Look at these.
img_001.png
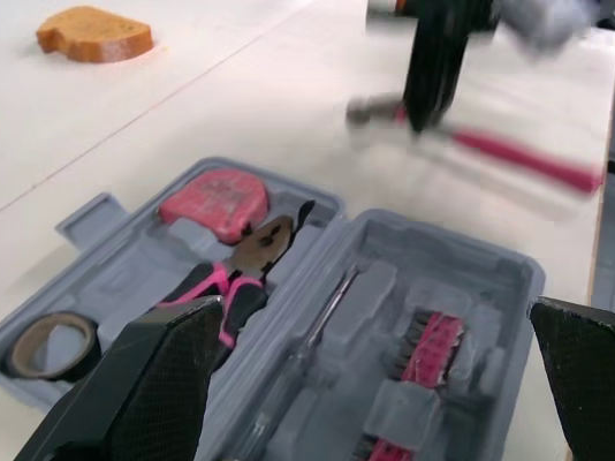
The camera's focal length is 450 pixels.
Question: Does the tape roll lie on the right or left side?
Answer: Left

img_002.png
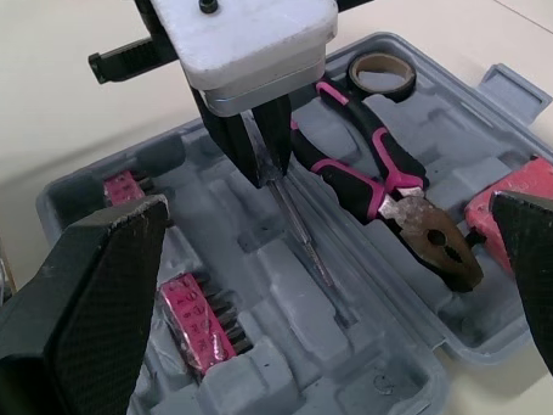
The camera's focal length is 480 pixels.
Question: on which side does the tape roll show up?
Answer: Right

